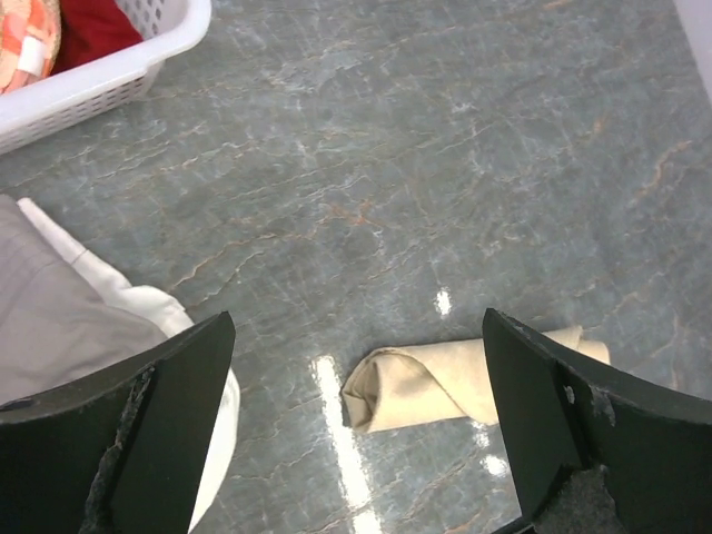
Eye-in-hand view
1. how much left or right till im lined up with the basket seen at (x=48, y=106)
left by 15.1 centimeters
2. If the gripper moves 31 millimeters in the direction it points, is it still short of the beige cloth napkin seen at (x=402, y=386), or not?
yes
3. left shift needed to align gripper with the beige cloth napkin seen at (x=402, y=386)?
no
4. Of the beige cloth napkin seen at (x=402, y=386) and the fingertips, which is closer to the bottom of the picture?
the beige cloth napkin seen at (x=402, y=386)
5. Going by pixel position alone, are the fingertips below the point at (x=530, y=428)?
no
